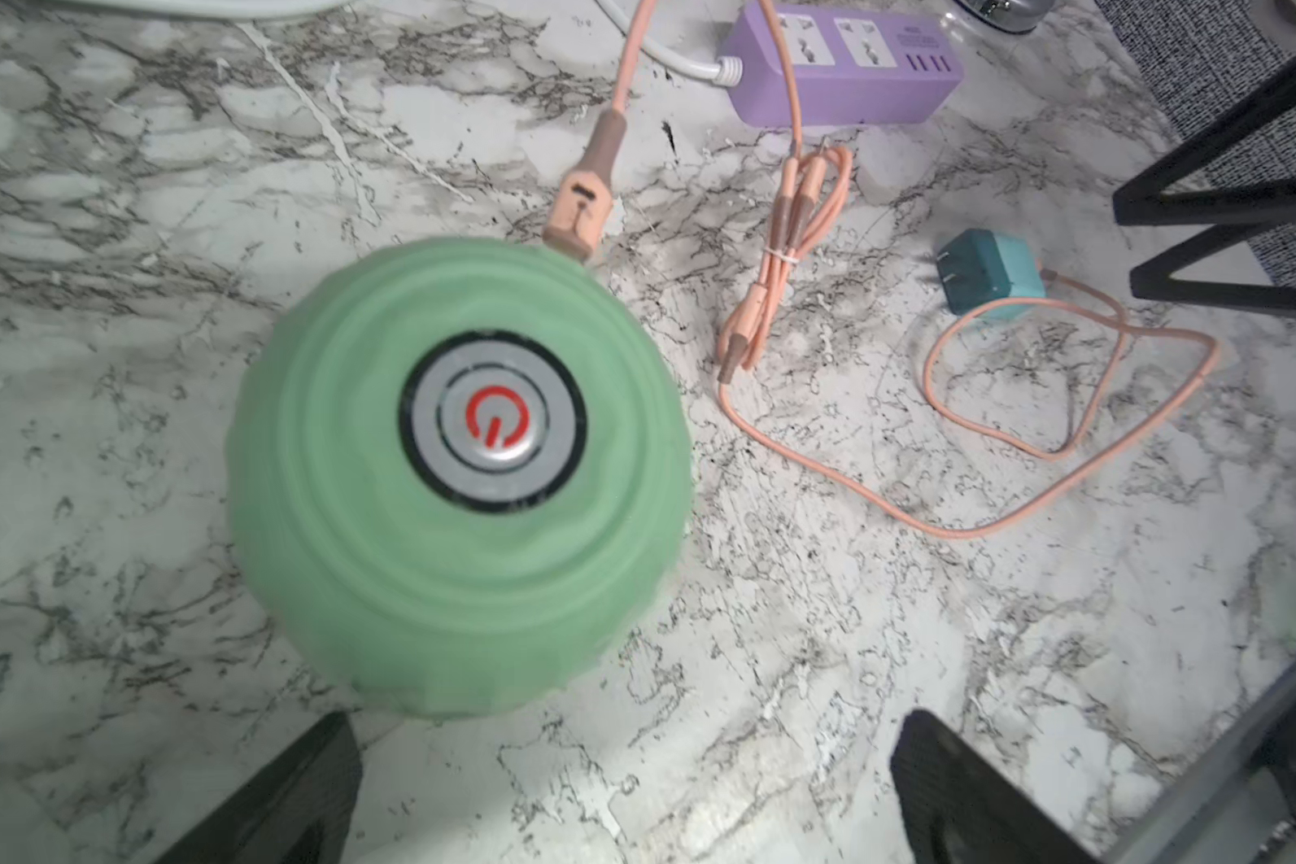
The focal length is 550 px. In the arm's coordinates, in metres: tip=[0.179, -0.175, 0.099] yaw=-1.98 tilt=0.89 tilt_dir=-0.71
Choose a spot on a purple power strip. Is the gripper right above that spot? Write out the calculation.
Purple power strip: pixel (878, 68)
Spot straight below the gripper: (520, 698)
Error right in the image ~ 0.174 m
Error up in the image ~ 0.297 m
Image right, in the arm's axes = (cos(yaw), sin(yaw)) = (cos(-1.98), sin(-1.98)) = (-0.398, -0.917)
Image up, in the arm's axes = (-sin(yaw), cos(yaw)) = (0.917, -0.398)
Move = error right * image right + error up * image up = 0.174 * (-0.398, -0.917) + 0.297 * (0.917, -0.398) = (0.203, -0.278) m
Goal = tip + move = (0.179, -0.175) + (0.203, -0.278) = (0.382, -0.453) m
Distance to move = sqrt(0.203**2 + (-0.278)**2) = 0.344 m
Lined up (within 0.02 m)? 0.344 >= 0.02, so no
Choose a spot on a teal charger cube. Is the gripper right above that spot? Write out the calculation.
Teal charger cube: pixel (986, 265)
Spot straight below the gripper: (520, 698)
Error right in the image ~ 0.231 m
Error up in the image ~ 0.193 m
Image right, in the arm's axes = (cos(yaw), sin(yaw)) = (cos(-1.98), sin(-1.98)) = (-0.398, -0.917)
Image up, in the arm's axes = (-sin(yaw), cos(yaw)) = (0.917, -0.398)
Move = error right * image right + error up * image up = 0.231 * (-0.398, -0.917) + 0.193 * (0.917, -0.398) = (0.085, -0.289) m
Goal = tip + move = (0.179, -0.175) + (0.085, -0.289) = (0.264, -0.464) m
Distance to move = sqrt(0.085**2 + (-0.289)**2) = 0.301 m
Lined up (within 0.02 m)? 0.301 >= 0.02, so no
